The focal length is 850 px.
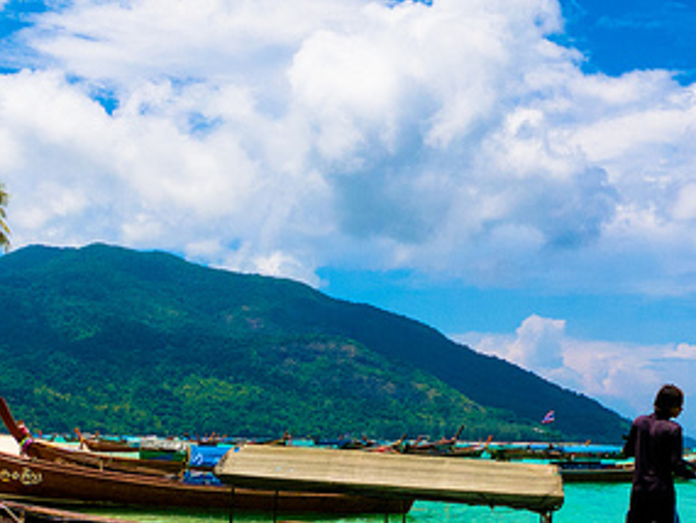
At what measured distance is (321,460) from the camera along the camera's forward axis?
10.4m

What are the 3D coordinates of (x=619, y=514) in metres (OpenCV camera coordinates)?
(11.74, 10.97, 35.41)

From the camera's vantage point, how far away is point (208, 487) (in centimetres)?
2594

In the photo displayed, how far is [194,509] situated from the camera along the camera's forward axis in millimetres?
26412

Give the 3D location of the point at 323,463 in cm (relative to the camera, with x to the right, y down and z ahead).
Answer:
(-30, 254, 1041)

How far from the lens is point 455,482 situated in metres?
10.3

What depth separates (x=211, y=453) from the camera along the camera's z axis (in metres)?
34.0

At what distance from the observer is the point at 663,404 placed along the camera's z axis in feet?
32.0

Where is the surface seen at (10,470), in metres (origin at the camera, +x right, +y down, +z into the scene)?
(-10.89, 6.82, 27.05)

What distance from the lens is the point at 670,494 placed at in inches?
377

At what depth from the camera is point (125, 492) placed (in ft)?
85.6

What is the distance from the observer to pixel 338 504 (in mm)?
26540
